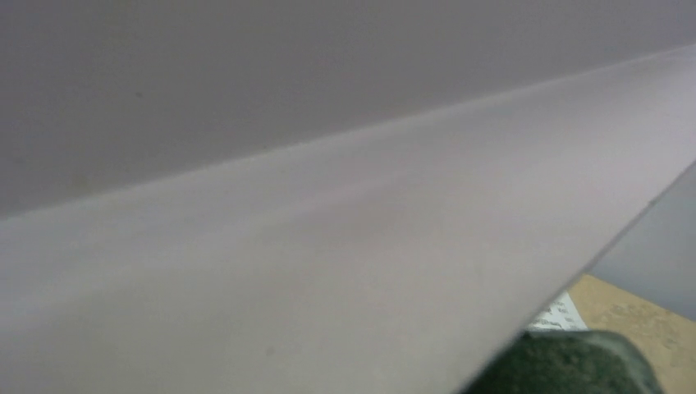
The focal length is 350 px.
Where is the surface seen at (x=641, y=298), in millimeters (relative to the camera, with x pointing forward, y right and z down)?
(619, 512, 175)

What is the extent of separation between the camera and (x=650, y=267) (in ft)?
2.002

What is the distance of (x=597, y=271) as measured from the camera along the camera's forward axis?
683mm

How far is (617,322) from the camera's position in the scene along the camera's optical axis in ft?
1.878

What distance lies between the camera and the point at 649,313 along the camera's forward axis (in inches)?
22.90

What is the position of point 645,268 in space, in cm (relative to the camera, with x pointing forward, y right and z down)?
(61.7, 51.7, 12.0)

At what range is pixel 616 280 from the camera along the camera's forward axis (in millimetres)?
660

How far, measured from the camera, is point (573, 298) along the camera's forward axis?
2.060ft

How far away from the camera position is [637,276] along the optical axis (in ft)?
2.067

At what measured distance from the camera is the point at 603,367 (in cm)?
3.2

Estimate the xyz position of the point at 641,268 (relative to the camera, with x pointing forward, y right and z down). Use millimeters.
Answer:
(621, 513, 121)

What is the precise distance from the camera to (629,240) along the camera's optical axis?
623mm
